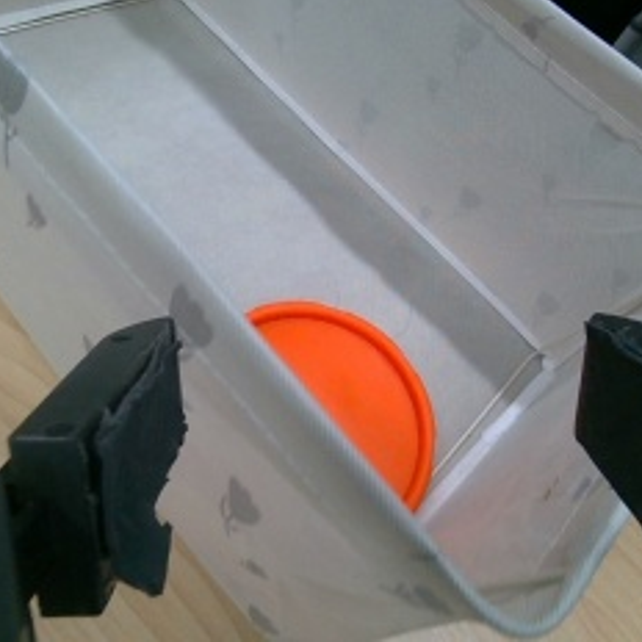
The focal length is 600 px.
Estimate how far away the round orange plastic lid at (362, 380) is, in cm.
33.2
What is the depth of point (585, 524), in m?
0.169
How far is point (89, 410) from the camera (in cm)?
7.0
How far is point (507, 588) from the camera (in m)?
0.175
